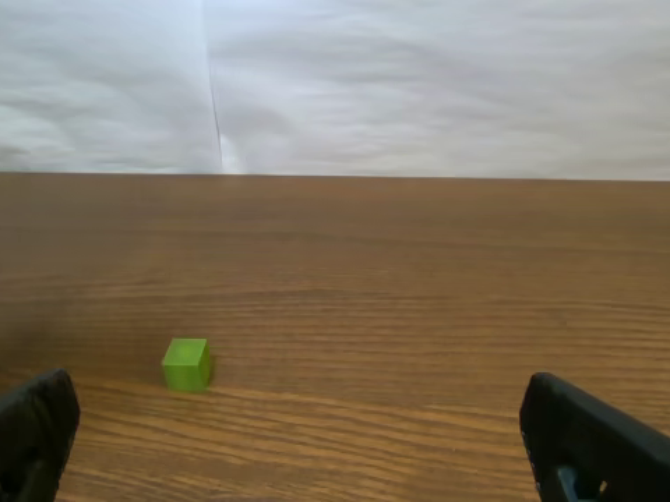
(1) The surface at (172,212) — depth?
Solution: About 56.5 centimeters.
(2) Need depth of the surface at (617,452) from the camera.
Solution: 7.5 centimeters or so.
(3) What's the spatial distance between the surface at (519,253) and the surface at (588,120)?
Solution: About 23.3 centimeters.
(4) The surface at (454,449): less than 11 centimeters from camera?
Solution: No.
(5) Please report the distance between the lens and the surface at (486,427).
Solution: I'd estimate 29.8 centimeters.
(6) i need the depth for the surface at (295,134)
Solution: It's roughly 62.4 centimeters from the lens.
